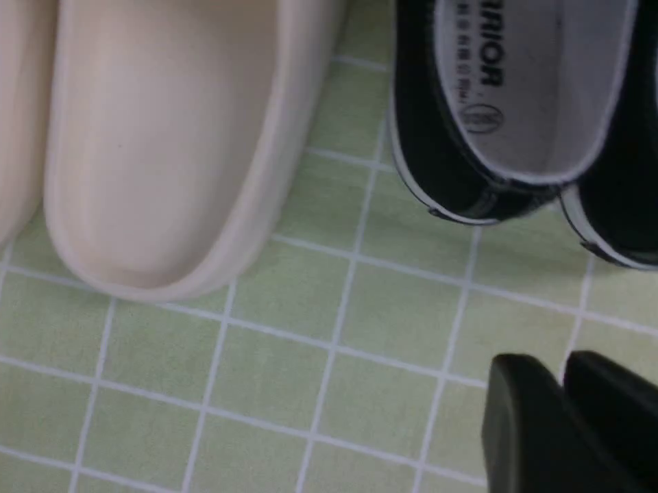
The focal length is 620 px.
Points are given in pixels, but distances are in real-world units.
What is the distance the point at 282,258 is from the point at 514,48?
12.6cm

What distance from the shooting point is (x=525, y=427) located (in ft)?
0.301

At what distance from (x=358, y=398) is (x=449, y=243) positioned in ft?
0.256

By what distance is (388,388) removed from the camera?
0.272m

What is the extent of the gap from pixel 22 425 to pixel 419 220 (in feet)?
0.653

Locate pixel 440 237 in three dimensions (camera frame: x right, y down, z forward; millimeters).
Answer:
(47, -4, 269)

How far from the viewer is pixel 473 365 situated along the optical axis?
0.272 meters

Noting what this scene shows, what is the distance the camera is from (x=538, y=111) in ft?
0.827

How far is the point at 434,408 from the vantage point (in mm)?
273

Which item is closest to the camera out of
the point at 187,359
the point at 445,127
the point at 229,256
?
the point at 445,127

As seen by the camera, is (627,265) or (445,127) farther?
(627,265)

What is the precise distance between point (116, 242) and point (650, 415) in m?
0.205

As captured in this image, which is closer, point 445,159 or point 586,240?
point 445,159

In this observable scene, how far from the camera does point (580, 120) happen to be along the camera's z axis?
0.701ft

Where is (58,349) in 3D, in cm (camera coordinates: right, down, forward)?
(-12.0, 4.6, 27.0)

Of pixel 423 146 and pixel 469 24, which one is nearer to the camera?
pixel 423 146

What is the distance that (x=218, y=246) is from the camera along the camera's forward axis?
23.1 centimetres

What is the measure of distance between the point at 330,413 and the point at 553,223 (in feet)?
0.412

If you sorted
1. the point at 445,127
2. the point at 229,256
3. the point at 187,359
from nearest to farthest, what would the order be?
the point at 445,127, the point at 229,256, the point at 187,359

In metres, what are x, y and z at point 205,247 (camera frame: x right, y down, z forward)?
(-0.049, 0.000, 0.243)

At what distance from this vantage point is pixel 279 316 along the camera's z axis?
0.270m

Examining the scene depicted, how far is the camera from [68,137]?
0.780 feet

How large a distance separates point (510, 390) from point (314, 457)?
187mm
